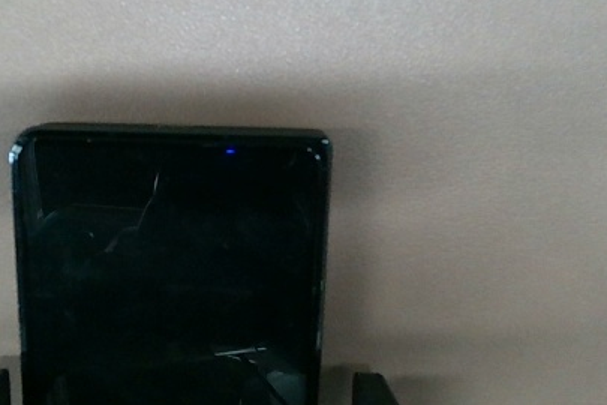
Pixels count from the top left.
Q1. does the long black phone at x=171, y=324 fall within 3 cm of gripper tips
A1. No

